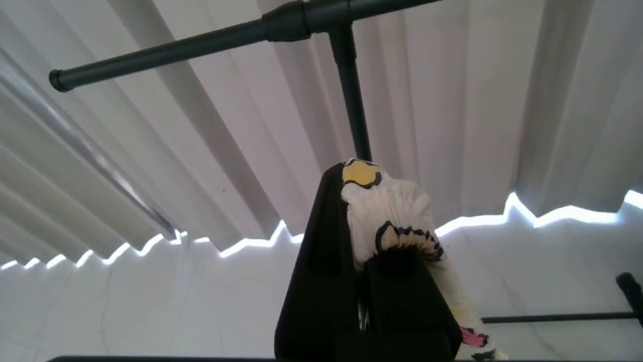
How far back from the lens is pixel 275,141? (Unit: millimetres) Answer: 1016mm
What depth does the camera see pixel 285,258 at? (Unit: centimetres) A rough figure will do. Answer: 143cm
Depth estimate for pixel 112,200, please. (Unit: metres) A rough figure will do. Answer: 1.40m
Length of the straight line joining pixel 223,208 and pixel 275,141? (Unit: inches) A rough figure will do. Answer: 17in
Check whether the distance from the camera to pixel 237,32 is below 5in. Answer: No
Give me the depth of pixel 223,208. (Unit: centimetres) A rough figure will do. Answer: 128cm
